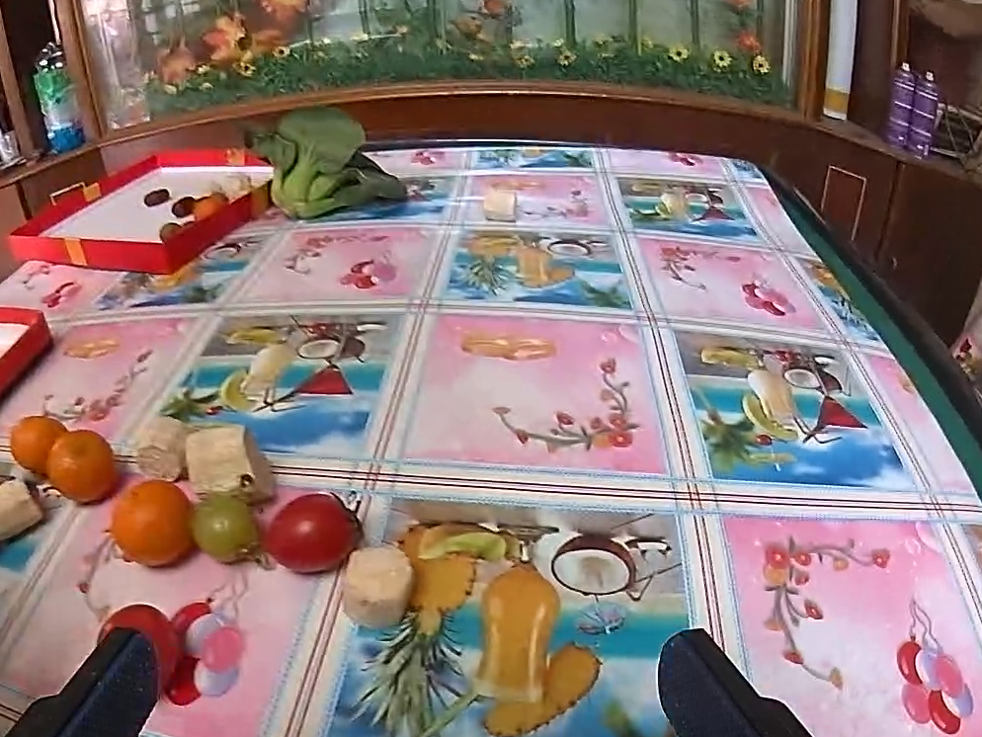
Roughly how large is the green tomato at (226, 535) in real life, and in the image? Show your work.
Actual size ≈ 2.8 cm
Edge pixels: (213, 495), (235, 561)
Size in pixels = √((235 − 213)² + (561 − 495)²) = 70 px
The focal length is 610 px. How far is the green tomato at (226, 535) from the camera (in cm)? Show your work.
Depth = focal length × actual size ÷ size in pixels = 610 × 2.8 ÷ 70 = 24.4 cm
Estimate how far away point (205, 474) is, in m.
0.24
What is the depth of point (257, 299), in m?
0.41
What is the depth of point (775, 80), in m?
1.03
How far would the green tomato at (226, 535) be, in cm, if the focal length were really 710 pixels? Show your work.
Depth = focal length × actual size ÷ size in pixels = 710 × 2.8 ÷ 70 = 28.4 cm
